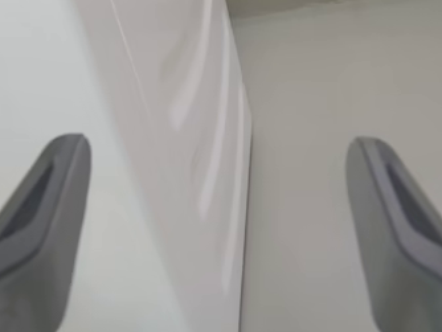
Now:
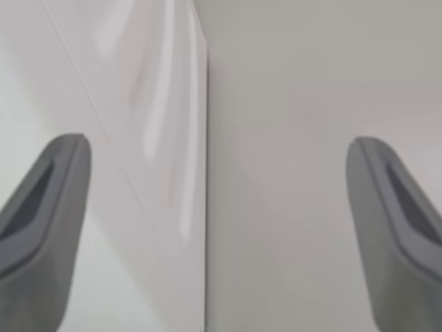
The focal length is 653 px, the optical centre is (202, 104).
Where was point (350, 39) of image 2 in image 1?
[384, 124]
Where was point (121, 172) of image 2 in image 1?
[181, 226]
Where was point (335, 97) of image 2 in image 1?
hidden
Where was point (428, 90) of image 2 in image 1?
out of view
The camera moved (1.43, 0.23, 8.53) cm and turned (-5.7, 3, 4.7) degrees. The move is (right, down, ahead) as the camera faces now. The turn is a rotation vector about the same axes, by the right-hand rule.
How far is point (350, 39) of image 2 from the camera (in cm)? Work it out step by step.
Match in image 1: (384, 124)
Lens distortion: small
Corrected for the turn = (384, 124) rotated by (5.7, -3, -4.7) degrees = (347, 46)
Disparity in y = 46 - 39 = 7 px, too small to triangulate
Depth ≈ 78.3 cm
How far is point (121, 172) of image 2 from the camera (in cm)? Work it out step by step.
Match in image 1: (181, 226)
Lens distortion: small
Corrected for the turn = (181, 226) rotated by (5.7, -3, -4.7) degrees = (155, 163)
Disparity in x = 155 - 121 = 34 px
Pixels from centre = 155 - 202 = -47 px
Depth = (focal length · move right - pixels from centre · move ahead) / disparity = (653 · 1.43 - (-47) · 8.53) / 34 = (933.79 - (-400.91)) / 34 = 1334.7 / 34 = 39.3 cm
